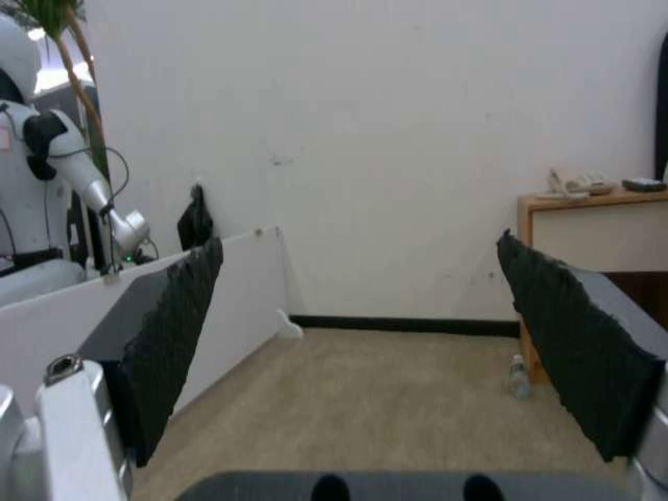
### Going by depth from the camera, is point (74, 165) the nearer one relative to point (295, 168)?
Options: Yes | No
Yes

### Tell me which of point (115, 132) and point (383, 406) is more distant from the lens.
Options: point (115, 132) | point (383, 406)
point (115, 132)

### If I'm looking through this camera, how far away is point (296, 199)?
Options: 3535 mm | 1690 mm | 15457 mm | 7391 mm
1690 mm

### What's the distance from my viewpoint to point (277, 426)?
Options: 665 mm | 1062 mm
1062 mm

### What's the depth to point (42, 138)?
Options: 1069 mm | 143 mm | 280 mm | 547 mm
1069 mm

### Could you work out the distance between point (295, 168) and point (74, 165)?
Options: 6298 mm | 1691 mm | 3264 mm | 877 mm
877 mm

